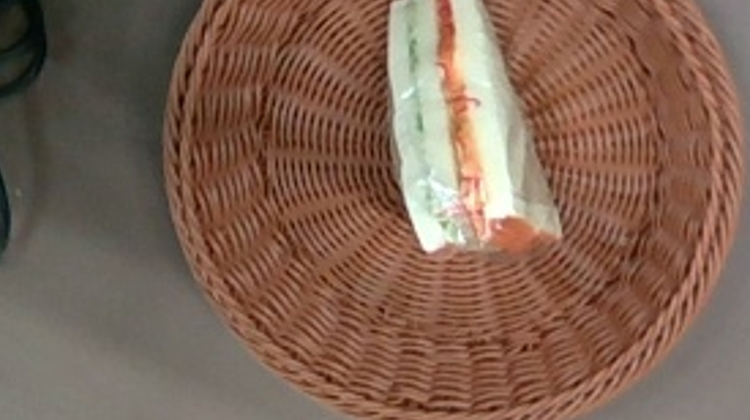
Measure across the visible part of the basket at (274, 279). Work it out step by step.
Actual size ≈ 29.3 cm
Edges: (165, 154), (743, 154)
Size in the image = 743 - 165 = 578 px
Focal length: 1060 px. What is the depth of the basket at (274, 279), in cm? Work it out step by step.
Depth = focal length * actual size / size in the image = 1060 * 29.3 / 578 = 53.7 cm
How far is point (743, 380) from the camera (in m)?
0.61
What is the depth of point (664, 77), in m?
0.55
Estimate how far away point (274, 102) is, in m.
0.57
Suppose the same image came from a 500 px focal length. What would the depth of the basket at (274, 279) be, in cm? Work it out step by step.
Depth = focal length * actual size / size in the image = 500 * 29.3 / 578 = 25.3 cm
